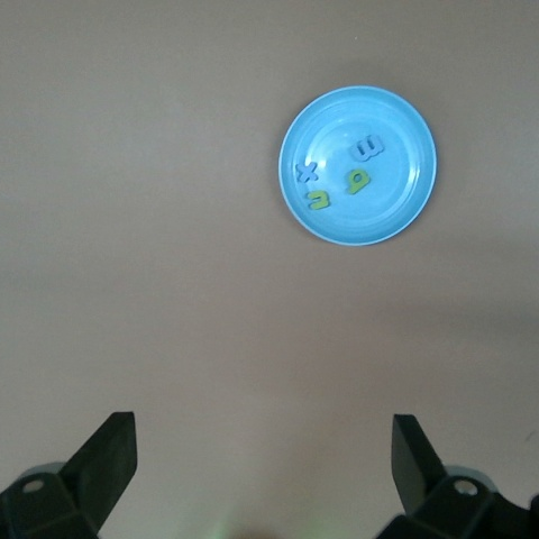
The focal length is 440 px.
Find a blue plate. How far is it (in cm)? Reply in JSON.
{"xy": [358, 156], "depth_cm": 56.7}
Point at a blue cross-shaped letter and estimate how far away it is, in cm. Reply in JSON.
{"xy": [305, 171], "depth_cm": 57.8}
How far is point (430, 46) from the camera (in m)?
0.541
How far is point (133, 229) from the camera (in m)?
0.630
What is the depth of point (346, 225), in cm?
58.6
